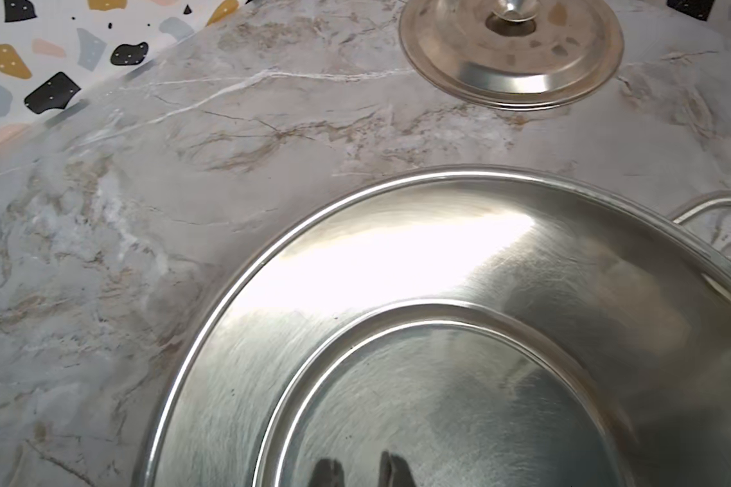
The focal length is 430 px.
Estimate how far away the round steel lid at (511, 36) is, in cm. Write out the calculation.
Actual span: about 25.9 cm
Edge pixels: (400, 36), (622, 36)
Apparent span = 622 - 400 = 222 px
Distance from the camera = focal length * actual span / apparent span = 430 * 25.9 / 222 = 50.2 cm
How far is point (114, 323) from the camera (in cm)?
36.0
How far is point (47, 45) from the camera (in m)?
0.471
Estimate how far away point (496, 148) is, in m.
0.436
